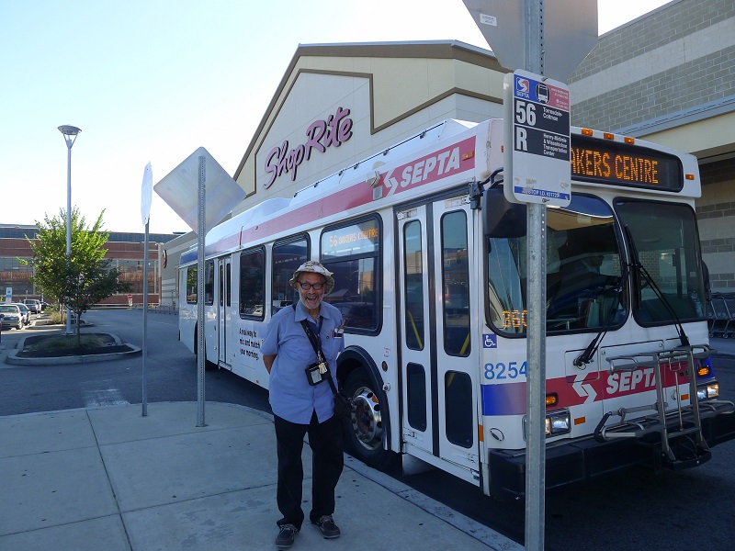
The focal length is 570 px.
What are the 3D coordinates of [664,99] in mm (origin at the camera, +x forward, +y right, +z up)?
(16641, 8740, 5174)

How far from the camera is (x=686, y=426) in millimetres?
4277

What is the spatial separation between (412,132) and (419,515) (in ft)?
49.1

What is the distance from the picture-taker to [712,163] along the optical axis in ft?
56.9

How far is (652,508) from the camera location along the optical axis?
446cm

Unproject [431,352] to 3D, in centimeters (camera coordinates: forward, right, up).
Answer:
(453, 51, -61)

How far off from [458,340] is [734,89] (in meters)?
15.0

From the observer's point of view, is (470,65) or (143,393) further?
(470,65)

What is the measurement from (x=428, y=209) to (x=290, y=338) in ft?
5.23

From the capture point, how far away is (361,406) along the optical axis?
5.57 metres

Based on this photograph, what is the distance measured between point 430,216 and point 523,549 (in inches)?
97.6

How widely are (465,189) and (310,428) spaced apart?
2.04 metres

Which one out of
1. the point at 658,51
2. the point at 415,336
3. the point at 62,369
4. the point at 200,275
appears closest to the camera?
the point at 415,336

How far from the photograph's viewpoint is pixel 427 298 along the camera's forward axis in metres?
4.59

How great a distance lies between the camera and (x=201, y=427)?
686 cm

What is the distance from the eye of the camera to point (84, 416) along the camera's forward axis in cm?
757

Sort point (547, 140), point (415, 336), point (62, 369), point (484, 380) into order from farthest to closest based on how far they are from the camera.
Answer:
point (62, 369)
point (415, 336)
point (484, 380)
point (547, 140)

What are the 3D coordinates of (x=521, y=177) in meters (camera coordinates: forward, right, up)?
(2.62, 0.71, 0.45)

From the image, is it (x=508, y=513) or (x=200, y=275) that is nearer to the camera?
(x=508, y=513)

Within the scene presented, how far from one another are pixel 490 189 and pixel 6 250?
9023 cm

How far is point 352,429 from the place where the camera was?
19.0ft

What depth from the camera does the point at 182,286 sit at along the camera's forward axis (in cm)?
1396
